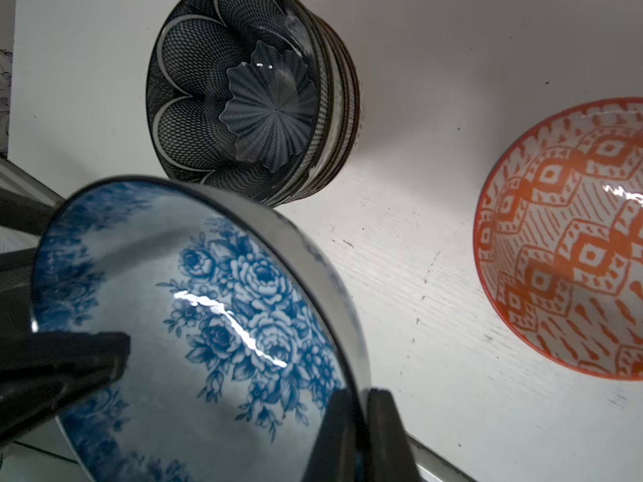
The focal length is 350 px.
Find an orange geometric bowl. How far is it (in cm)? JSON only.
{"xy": [636, 232], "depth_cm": 19.2}
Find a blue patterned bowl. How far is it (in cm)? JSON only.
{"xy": [177, 265], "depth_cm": 13.4}
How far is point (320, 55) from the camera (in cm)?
16.5
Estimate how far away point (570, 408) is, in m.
0.237
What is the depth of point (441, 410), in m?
0.273
